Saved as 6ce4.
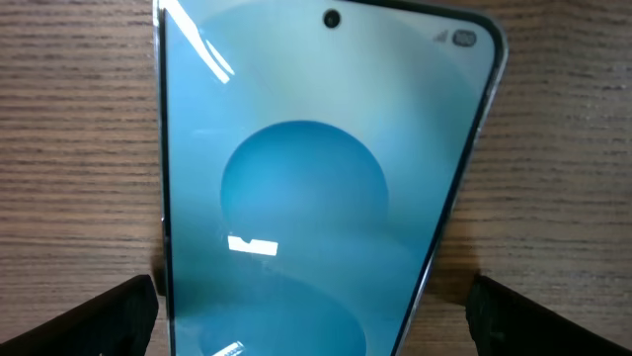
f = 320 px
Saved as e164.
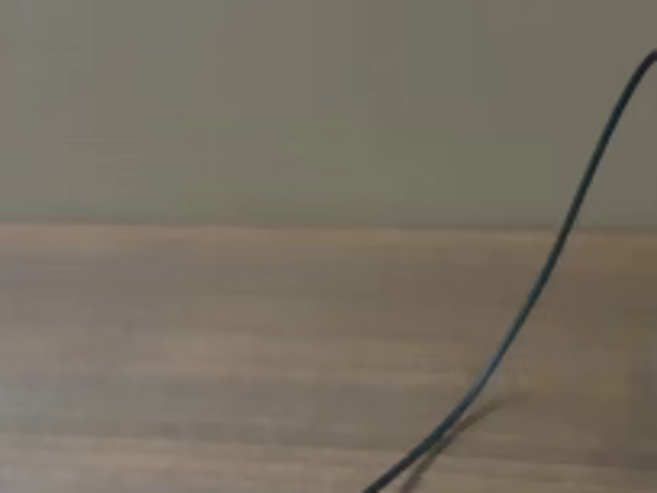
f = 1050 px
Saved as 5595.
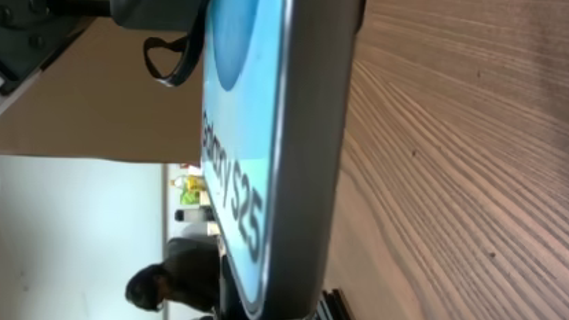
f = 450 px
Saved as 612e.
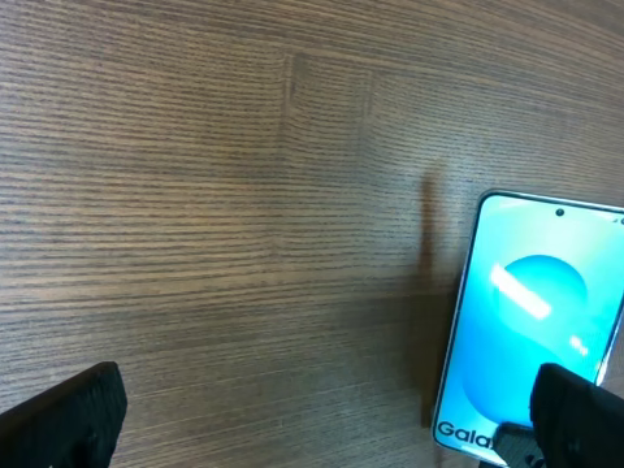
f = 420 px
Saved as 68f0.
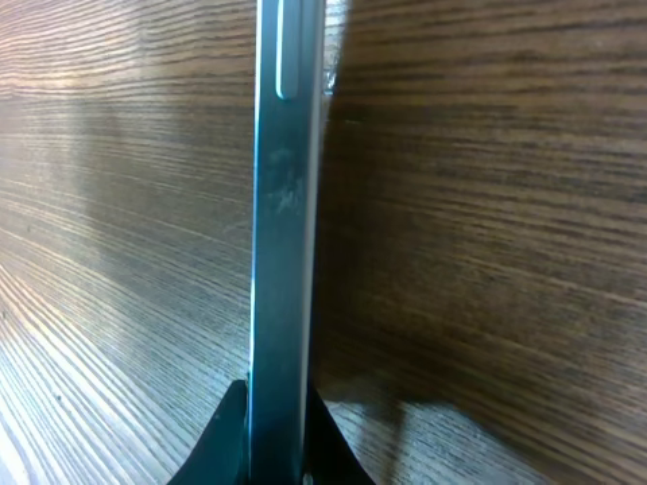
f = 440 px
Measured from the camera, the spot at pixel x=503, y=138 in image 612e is 8.5 inches away.
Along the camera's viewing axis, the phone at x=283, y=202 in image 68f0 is 2.7 inches out.
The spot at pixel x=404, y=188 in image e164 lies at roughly 25.8 inches from the camera.
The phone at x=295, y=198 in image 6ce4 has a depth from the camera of 3.2 inches.
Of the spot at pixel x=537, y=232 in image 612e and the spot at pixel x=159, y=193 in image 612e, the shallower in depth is the spot at pixel x=159, y=193 in image 612e.
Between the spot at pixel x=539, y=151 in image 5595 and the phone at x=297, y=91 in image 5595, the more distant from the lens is the spot at pixel x=539, y=151 in image 5595.
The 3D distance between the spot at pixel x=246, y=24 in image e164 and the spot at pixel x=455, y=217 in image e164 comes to 6.7 inches.
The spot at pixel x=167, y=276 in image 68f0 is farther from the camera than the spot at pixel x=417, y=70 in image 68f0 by 2.5 inches.
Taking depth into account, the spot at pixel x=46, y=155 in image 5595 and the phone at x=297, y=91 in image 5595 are 34.7 inches apart.
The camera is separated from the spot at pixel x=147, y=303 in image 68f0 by 7.0 inches.
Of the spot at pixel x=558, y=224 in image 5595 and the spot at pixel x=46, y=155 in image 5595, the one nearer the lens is the spot at pixel x=558, y=224 in image 5595.
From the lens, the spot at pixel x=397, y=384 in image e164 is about 19.3 inches away.
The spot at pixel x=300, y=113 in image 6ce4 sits 2.9 inches from the camera.
